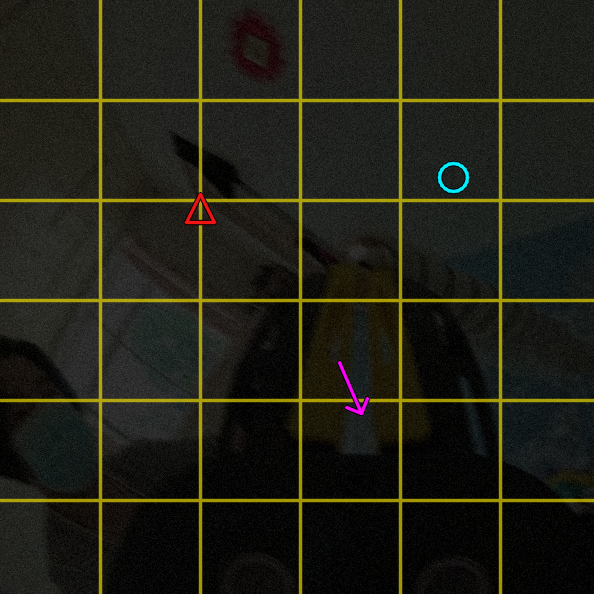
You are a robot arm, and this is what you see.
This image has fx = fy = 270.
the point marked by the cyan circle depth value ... 0.715m
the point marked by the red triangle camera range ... 3.766m
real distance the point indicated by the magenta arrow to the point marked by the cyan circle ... 0.980m
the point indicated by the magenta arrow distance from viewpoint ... 1.058m
